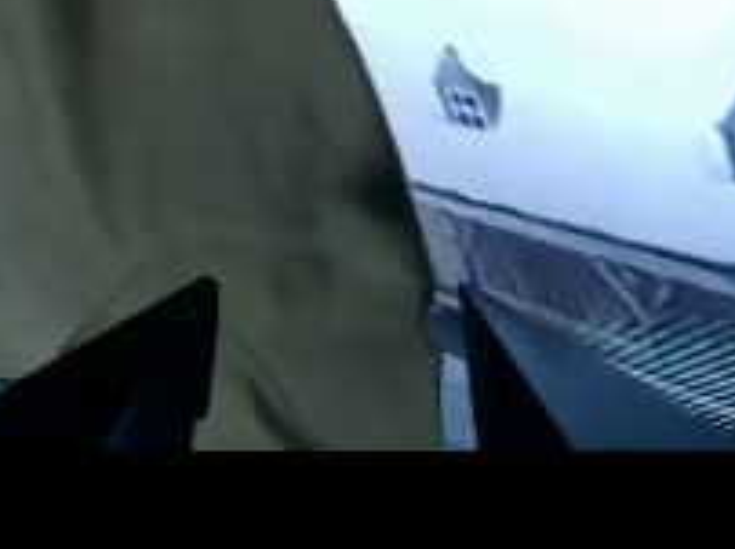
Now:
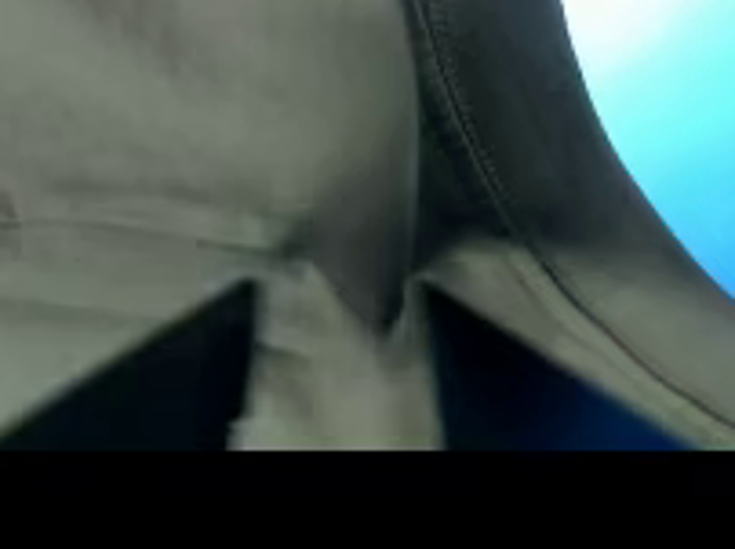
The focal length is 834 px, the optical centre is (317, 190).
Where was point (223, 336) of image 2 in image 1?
on the gripper
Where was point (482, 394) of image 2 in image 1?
on the gripper
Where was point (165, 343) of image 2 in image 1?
on the gripper
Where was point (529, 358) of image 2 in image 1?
on the gripper
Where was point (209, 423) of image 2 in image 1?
on the gripper
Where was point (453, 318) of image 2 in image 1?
on the gripper
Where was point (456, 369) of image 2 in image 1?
on the gripper
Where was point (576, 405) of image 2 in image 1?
on the gripper
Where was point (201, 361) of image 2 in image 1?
on the gripper
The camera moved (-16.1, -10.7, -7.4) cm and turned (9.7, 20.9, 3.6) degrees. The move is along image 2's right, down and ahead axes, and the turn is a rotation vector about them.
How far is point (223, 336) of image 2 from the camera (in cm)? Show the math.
In image 1: it moves with the camera, so can't triangulate
Depth by eye ≈ 13.5 cm
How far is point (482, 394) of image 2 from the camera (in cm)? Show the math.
In image 1: it moves with the camera, so can't triangulate
Depth by eye ≈ 12.1 cm
